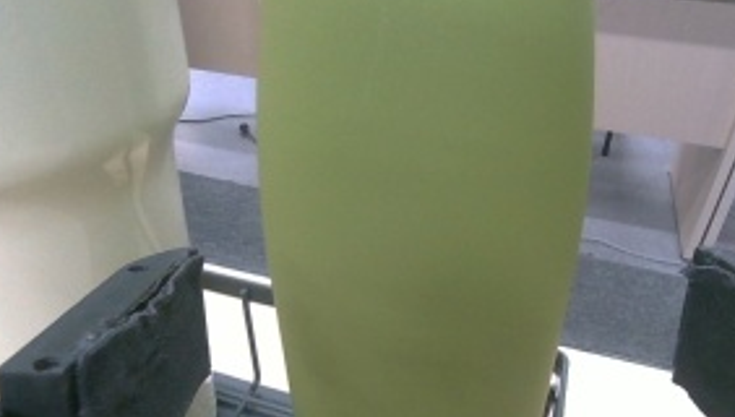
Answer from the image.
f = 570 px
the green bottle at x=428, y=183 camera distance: 3.9in.
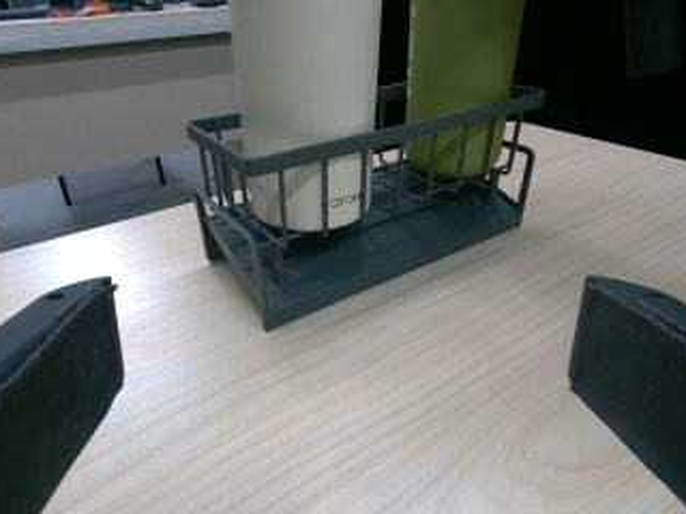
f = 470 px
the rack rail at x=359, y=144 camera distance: 10.2in.
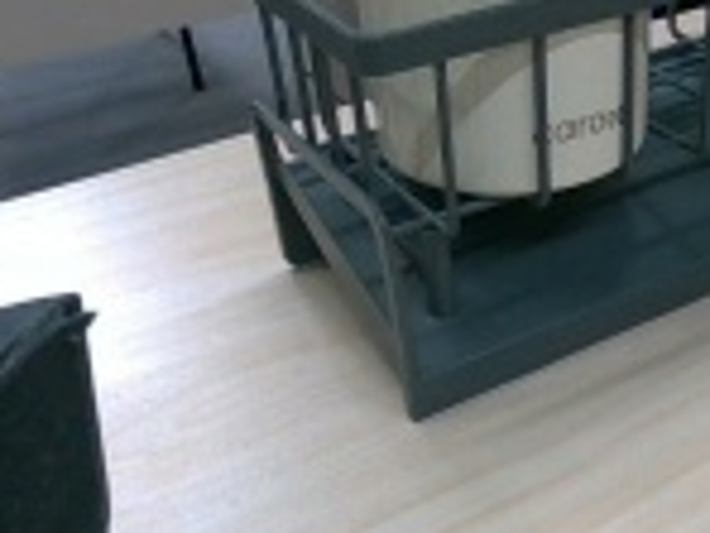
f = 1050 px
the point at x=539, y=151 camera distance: 10.4in.
